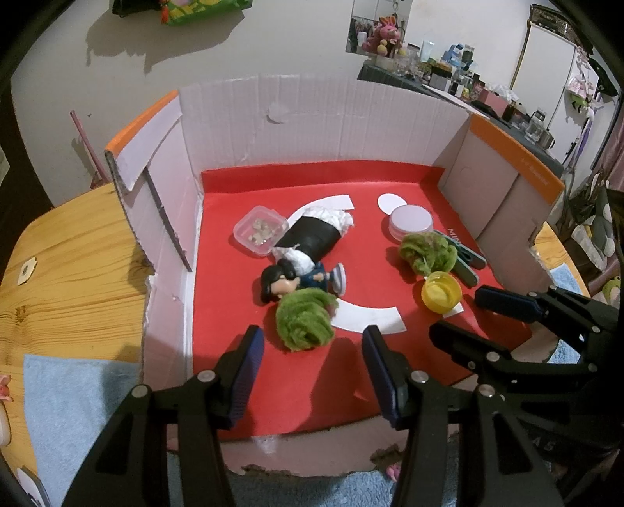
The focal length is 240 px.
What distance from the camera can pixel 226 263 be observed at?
0.164 m

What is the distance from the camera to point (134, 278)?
15.5 cm

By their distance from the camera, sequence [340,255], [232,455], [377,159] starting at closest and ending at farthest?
[232,455], [340,255], [377,159]

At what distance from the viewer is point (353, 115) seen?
0.171m

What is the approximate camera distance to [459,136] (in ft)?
0.619

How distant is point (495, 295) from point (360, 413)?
0.406 ft

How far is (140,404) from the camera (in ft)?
0.185

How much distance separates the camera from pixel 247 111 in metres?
0.149

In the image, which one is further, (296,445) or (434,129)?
(434,129)

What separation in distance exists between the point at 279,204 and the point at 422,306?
5.60 inches

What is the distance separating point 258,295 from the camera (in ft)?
0.499

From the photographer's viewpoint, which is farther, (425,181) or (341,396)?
(425,181)

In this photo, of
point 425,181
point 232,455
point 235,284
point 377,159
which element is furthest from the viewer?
point 425,181

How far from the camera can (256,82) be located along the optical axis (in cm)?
13.2

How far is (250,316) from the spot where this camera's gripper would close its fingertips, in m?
0.040

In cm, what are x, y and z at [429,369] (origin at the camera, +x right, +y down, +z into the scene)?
(7.4, 6.3, 12.8)

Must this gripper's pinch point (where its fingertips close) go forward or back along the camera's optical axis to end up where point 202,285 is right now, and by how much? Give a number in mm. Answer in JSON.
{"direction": "forward", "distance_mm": 22}

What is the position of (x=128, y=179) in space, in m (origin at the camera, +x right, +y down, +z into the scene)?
(-0.073, -0.036, 0.069)

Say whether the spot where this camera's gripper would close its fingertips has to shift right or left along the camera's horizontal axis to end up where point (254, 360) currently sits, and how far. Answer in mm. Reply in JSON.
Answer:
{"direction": "left", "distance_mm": 27}

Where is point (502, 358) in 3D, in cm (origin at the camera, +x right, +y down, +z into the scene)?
(8.8, 4.1, 7.8)

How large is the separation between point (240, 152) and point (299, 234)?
3.59 inches

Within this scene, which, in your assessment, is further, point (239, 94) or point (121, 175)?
point (239, 94)

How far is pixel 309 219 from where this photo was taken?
0.549ft

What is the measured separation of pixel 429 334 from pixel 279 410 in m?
0.098

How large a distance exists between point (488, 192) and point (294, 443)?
0.260 m

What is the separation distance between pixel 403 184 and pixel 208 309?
0.225m

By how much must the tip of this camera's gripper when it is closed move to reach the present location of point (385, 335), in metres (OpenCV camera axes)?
(0.046, 0.006, 0.011)
